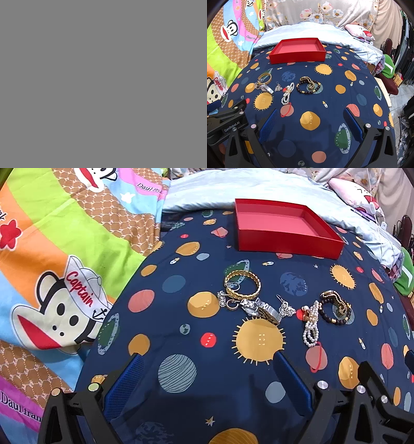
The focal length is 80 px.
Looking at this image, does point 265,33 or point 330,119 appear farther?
point 265,33

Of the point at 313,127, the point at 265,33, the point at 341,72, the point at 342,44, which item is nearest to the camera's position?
the point at 313,127

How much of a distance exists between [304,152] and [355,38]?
1.028 meters

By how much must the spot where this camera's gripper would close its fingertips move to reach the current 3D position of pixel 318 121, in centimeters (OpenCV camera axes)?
(1.6, 4.2, 4.4)

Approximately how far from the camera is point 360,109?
0.189 meters

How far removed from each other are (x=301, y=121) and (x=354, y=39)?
2.955ft

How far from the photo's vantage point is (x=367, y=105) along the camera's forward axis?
0.199m

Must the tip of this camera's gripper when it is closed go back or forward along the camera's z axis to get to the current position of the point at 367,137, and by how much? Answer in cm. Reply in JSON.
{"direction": "back", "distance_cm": 8.2}

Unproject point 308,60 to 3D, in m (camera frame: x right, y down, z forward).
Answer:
(-0.009, -0.112, 0.324)

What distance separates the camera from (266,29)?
84.6cm

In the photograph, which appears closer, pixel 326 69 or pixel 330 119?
pixel 330 119

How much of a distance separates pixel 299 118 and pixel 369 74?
13.74 inches

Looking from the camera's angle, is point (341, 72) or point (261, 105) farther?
point (341, 72)

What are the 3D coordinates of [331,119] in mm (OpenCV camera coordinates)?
(48, 77, 176)

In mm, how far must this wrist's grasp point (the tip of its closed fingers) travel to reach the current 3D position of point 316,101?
81

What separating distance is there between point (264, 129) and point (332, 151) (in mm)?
145

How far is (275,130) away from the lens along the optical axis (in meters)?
0.153

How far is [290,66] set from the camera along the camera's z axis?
0.304 m

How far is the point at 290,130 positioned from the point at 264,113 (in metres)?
0.083

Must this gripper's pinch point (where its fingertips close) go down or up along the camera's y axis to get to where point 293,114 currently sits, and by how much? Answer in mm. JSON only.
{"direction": "down", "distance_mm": 30}

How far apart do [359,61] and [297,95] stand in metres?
0.382

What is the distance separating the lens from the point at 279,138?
14.2cm

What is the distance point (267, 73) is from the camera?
0.273 meters

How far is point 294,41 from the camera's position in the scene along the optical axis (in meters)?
0.454

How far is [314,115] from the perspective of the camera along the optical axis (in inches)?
7.18

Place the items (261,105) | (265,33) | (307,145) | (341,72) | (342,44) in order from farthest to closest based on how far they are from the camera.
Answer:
(265,33), (342,44), (341,72), (261,105), (307,145)

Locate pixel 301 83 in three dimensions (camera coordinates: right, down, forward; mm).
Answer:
(-28, -10, 249)
